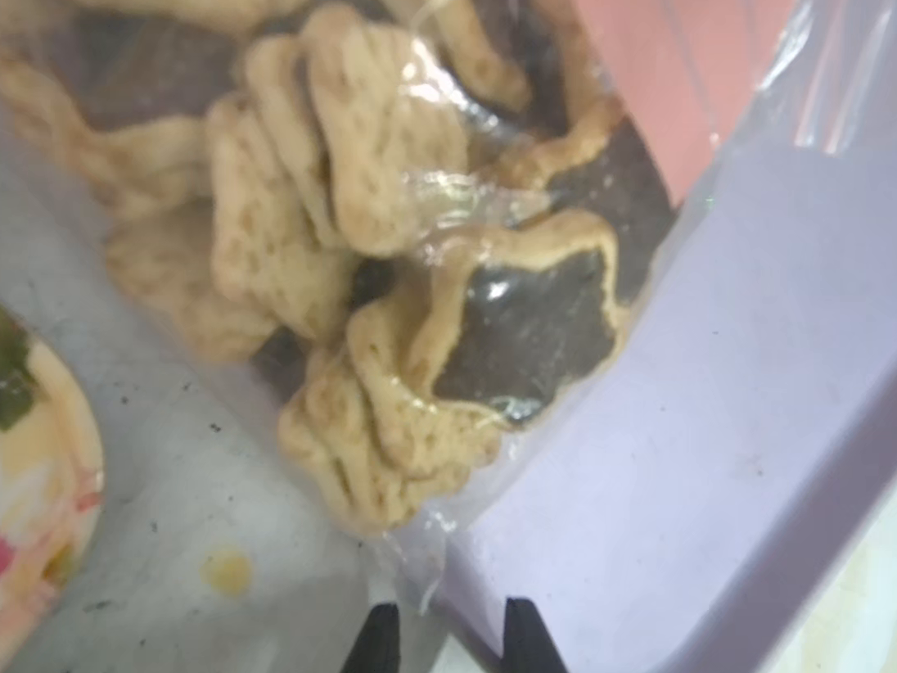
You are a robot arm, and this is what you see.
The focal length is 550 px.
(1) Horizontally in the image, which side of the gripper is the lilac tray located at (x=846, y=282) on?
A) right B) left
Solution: A) right
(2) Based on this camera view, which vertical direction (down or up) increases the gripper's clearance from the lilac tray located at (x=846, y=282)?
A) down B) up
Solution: A) down
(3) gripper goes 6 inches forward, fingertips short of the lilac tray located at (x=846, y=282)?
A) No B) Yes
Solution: A) No
